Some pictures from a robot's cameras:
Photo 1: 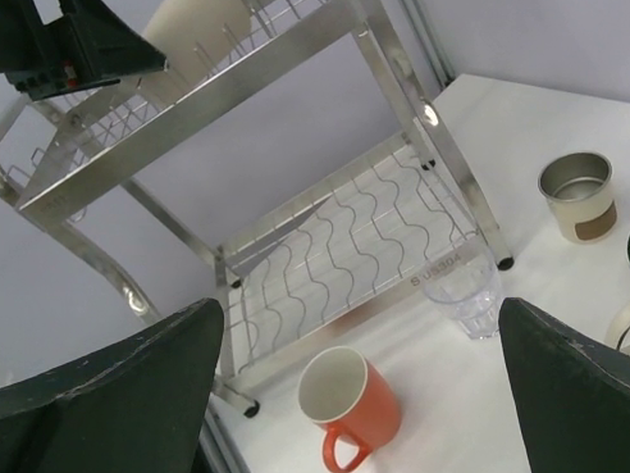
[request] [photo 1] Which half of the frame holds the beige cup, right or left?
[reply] right
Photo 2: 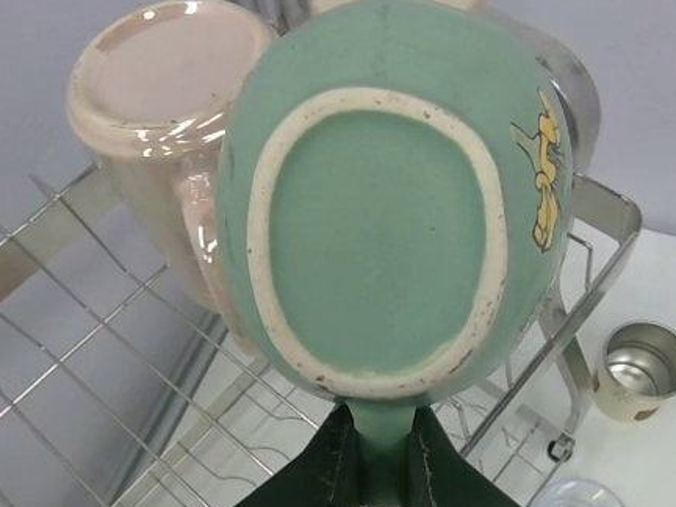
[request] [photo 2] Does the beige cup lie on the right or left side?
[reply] left
